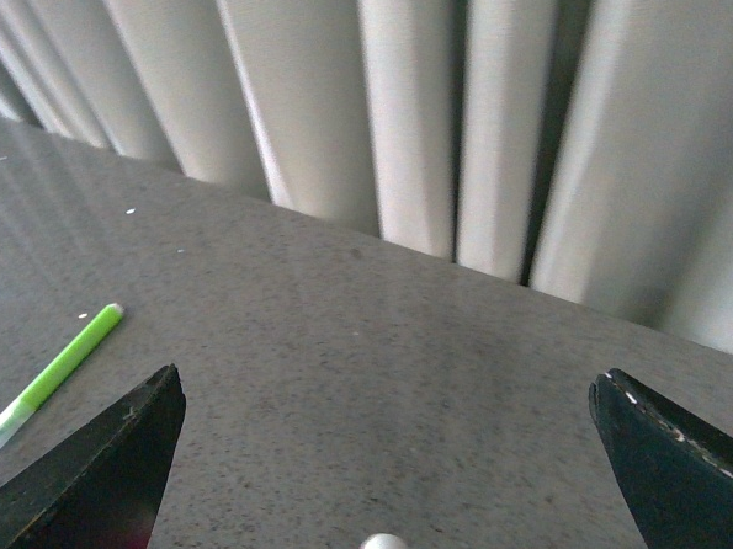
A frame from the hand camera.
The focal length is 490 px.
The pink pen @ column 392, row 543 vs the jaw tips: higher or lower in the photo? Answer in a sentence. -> In the photo, the pink pen @ column 392, row 543 appears lower than the jaw tips.
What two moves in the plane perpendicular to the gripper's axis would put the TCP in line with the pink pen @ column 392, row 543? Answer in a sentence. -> Move 2.0 centimetres to the right and 18.2 centimetres down.
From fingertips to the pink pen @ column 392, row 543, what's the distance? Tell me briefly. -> Approximately 19.8 centimetres.
